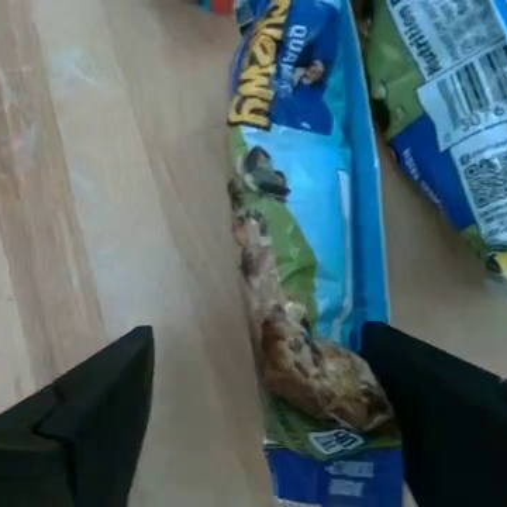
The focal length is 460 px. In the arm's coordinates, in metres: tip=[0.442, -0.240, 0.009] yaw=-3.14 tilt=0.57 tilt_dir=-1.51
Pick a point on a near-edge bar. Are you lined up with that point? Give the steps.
Near-edge bar: at (309, 268)
Going straight down, the gripper lands at: (255, 338)
Error right in the picture ≈ 0.010 m
Error up in the picture ≈ 0.013 m
Picture right, in the arm's axes = (cos(yaw), sin(yaw)) = (cos(-3.14), sin(-3.14)) = (-1.000, -0.002)
Picture up, in the arm's axes = (-sin(yaw), cos(yaw)) = (0.002, -1.000)
Move = error right × picture right + error up × picture up = 0.010 × (-1.000, -0.002) + 0.013 × (0.002, -1.000) = (-0.010, -0.013) m
Target = tip + move = (0.442, -0.240) + (-0.010, -0.013) = (0.432, -0.253) m
Length of the move = √((-0.010)² + (-0.013)²) = 0.016 m
Lined up (within 0.02 m)? 0.016 < 0.02, so yes
